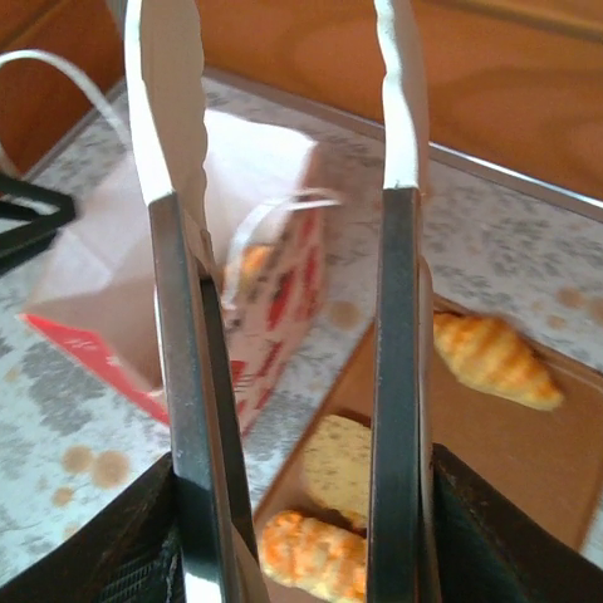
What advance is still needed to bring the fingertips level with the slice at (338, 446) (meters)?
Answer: 0.292 meters in the pointing direction.
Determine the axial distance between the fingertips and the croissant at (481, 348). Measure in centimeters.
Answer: The croissant at (481, 348) is 34.0 centimeters ahead.
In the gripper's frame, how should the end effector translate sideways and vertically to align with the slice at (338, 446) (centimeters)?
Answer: It's 4.0 centimeters right and 26.5 centimeters down.
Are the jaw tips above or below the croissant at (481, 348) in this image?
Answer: In the image, the jaw tips are below the croissant at (481, 348).
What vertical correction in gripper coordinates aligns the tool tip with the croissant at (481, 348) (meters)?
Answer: Move the gripper 0.182 meters down.
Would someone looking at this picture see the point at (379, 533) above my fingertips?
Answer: No.
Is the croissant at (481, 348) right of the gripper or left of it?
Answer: Should be right.
